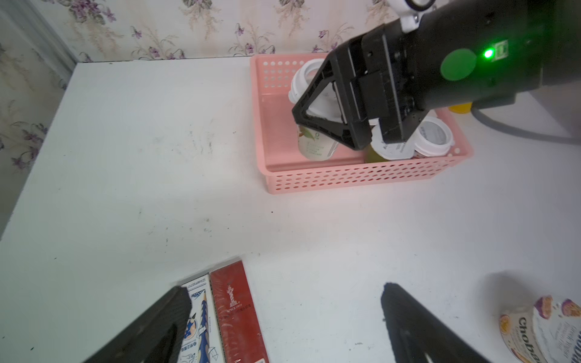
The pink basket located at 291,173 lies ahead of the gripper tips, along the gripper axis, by 193 millimetres.
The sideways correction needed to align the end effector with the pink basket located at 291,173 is 6 millimetres to the right.
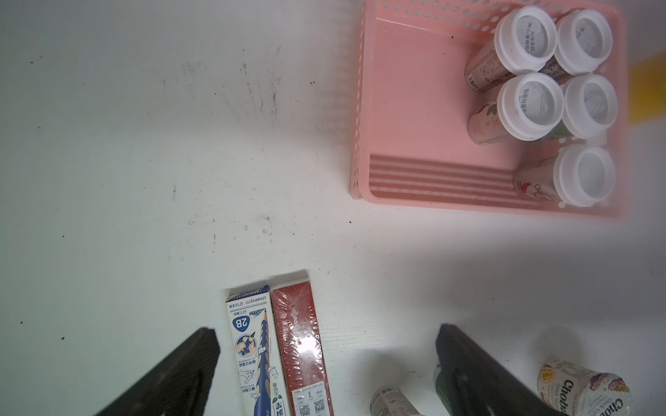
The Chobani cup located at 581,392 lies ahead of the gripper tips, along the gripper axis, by 99 millimetres.
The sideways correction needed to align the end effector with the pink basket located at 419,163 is 125 millimetres to the right.
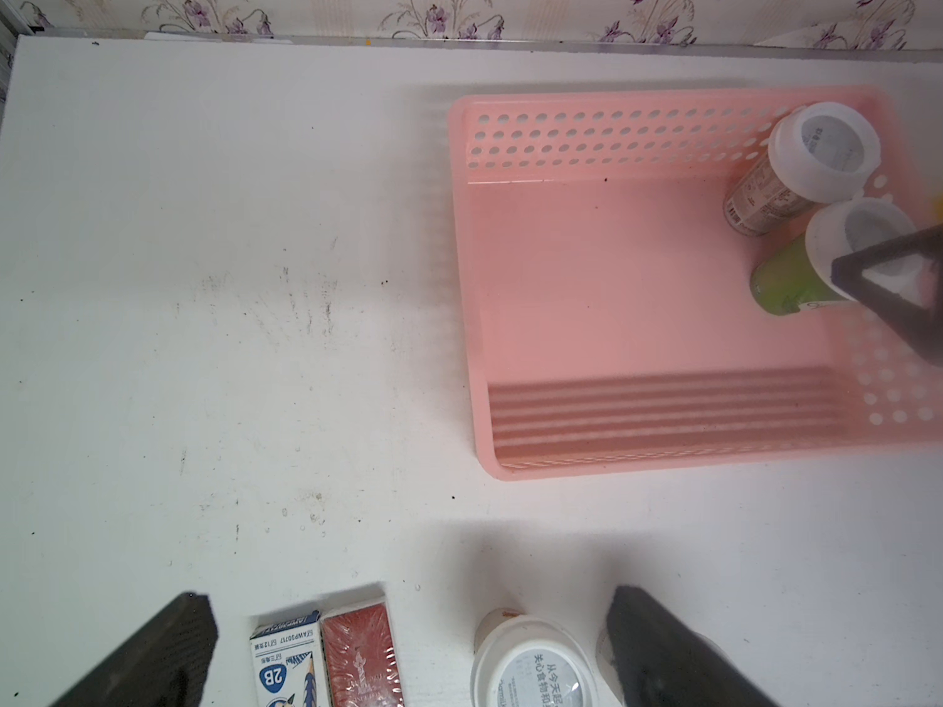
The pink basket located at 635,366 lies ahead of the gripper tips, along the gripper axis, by 252 millimetres.
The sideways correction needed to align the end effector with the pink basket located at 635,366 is 185 millimetres to the right.
